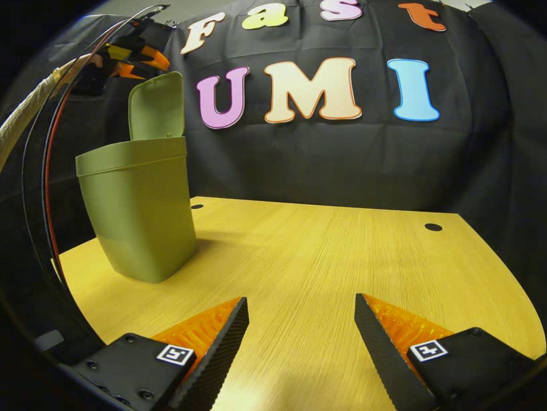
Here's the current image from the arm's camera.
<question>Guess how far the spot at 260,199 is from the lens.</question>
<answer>Approximately 35.1 in.</answer>
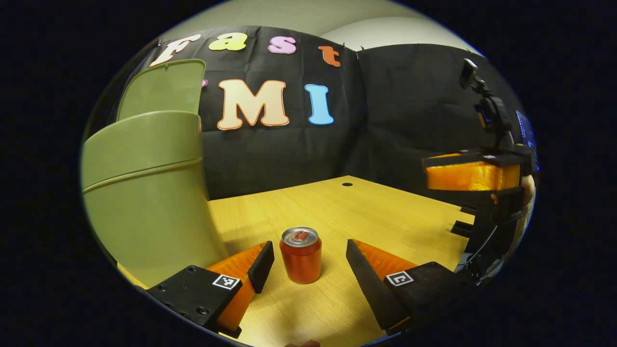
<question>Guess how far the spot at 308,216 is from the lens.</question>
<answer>Approximately 17.8 in.</answer>
